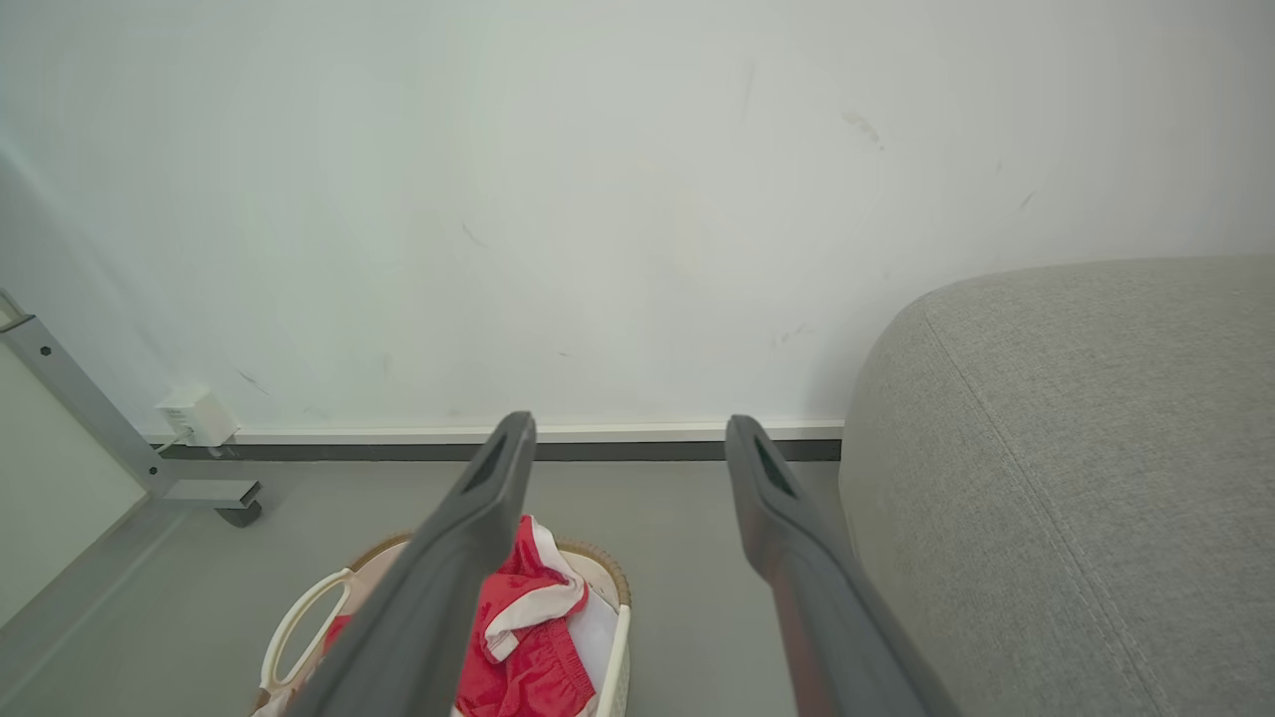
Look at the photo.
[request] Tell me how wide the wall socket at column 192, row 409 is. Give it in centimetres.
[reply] approximately 11.5 centimetres
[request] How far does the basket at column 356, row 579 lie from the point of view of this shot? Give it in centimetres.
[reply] approximately 47.8 centimetres
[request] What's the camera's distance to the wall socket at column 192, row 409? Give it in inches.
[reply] approximately 30.8 inches
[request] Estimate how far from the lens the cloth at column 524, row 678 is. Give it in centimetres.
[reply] approximately 39.7 centimetres
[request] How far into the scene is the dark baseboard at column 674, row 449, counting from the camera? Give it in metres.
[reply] approximately 0.725 metres
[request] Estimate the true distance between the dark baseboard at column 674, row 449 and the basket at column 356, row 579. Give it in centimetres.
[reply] approximately 43.1 centimetres
